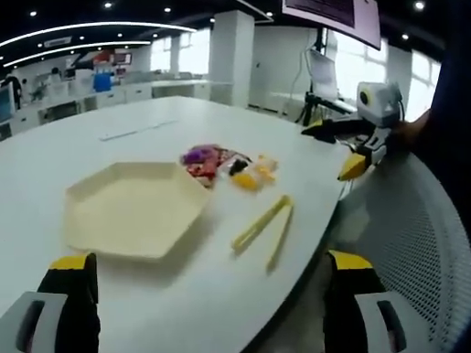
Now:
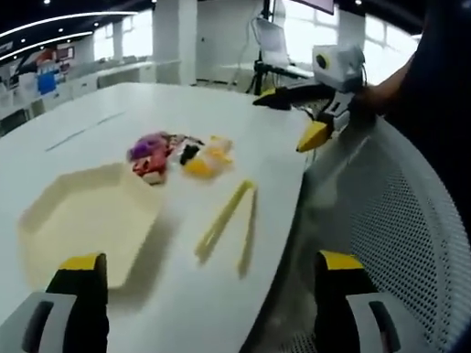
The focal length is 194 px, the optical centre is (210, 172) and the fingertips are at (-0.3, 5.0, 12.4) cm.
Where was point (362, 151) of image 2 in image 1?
[394, 187]
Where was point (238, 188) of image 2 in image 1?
[277, 201]
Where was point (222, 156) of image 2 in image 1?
[267, 174]
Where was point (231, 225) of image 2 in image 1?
[266, 231]
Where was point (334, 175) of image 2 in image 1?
[366, 205]
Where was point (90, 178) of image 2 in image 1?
[144, 170]
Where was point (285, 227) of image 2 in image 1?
[314, 242]
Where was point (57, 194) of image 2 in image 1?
[109, 177]
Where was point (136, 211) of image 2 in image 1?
[184, 204]
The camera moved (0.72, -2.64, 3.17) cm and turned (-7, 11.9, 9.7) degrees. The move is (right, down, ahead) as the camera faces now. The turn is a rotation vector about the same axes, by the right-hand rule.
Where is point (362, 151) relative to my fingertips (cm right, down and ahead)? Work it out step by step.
In image 1: (394, 187)
Lens distortion: too large to triangulate
Depth ≈ 22.3 cm
Right of the camera ≈ 22.8 cm
Down from the camera ≈ -3.1 cm
From the fingertips = (right, down, depth) − fingertips = (22.8, -3.1, 22.3) − (-0.3, 5.0, 12.4) = (23.1, -8.1, 9.9) cm
Between the fingers? no
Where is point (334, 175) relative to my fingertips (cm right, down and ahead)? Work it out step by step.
In image 1: (366, 205)
Lens distortion: too large to triangulate
Depth ≈ 26.3 cm
Right of the camera ≈ 19.7 cm
Down from the camera ≈ 0.5 cm
From the fingertips = (right, down, depth) − fingertips = (19.7, 0.5, 26.3) − (-0.3, 5.0, 12.4) = (20.0, -4.5, 13.9) cm
Between the fingers? no
